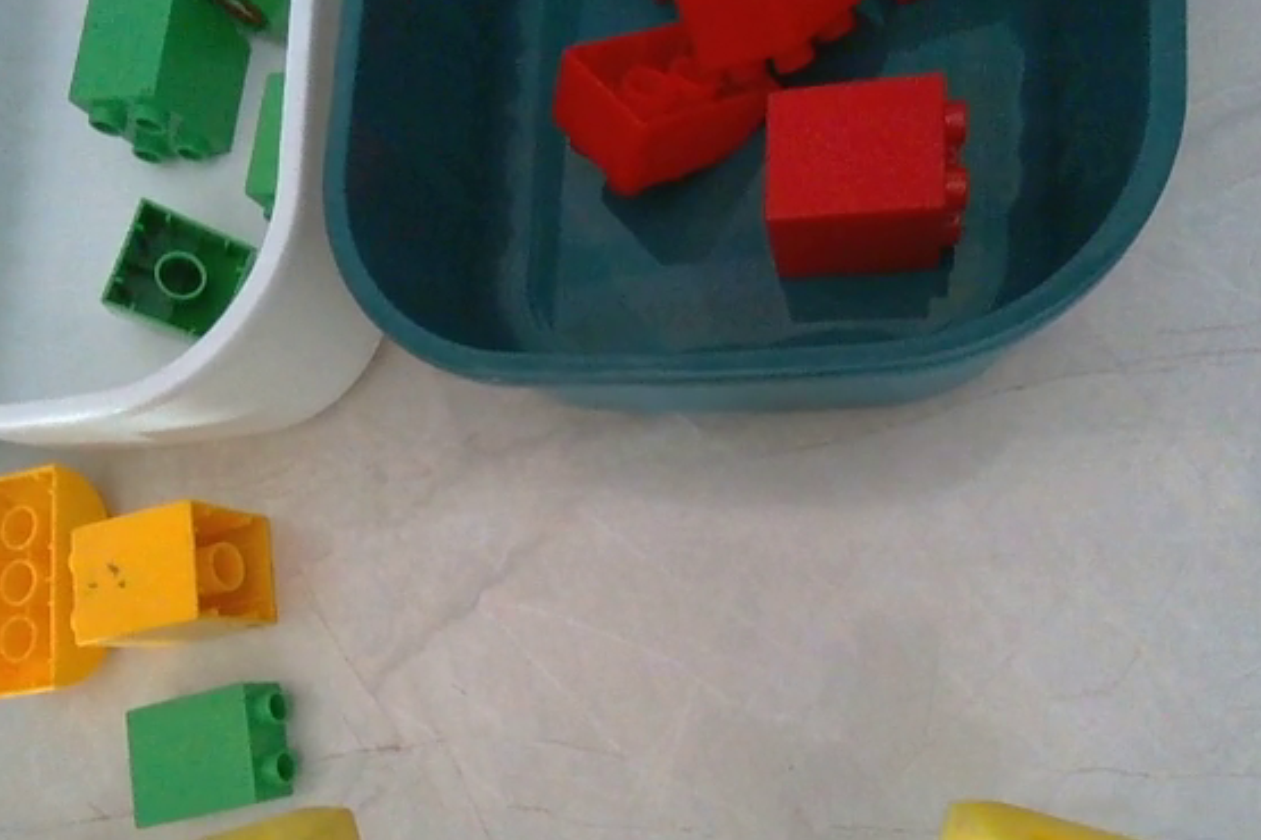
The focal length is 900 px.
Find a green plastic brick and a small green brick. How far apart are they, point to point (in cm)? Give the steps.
Green plastic brick: pixel (205, 752), depth: about 23.2 cm
Small green brick: pixel (180, 273), depth: about 25.3 cm
Gap across the image: about 13.2 cm
Depth gap = 25.3 - 23.2 = 2.1 cm
Total distance = sqrt(gap across the image^2 + depth gap^2) = sqrt(13.2^2 + 2.1^2) = 13.4 cm
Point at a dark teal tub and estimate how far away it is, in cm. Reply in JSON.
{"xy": [489, 253], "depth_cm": 24.0}
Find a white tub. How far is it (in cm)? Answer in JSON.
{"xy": [30, 196], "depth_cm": 29.4}
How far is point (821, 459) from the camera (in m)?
0.22
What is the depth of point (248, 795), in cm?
22.8
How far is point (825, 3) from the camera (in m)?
0.21
